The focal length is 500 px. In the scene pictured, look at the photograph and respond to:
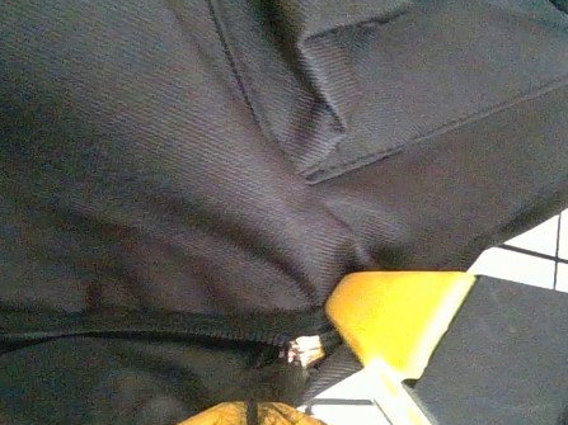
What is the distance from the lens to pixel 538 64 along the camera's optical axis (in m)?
0.227

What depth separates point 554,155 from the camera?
0.737 feet

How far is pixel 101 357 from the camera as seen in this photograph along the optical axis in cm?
12.7

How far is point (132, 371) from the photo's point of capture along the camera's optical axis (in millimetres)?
130

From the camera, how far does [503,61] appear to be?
0.218 m

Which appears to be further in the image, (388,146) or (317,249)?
(388,146)

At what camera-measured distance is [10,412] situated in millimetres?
113

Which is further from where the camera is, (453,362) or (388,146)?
(388,146)

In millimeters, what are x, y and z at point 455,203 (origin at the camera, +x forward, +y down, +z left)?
(192, -3, -63)

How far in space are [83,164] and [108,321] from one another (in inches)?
1.66

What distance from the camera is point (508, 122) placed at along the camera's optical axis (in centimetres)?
21.3

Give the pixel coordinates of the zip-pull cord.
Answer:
[250, 418]

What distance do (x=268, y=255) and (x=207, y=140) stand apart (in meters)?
0.039

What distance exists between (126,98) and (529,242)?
0.314 meters

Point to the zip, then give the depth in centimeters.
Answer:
(155, 320), 13.4 centimeters

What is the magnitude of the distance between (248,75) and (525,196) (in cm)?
13.3

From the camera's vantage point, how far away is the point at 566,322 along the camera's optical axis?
0.420 ft

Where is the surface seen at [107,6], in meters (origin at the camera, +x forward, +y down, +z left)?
(0.113, -0.046, 0.040)

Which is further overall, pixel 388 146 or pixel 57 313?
pixel 388 146
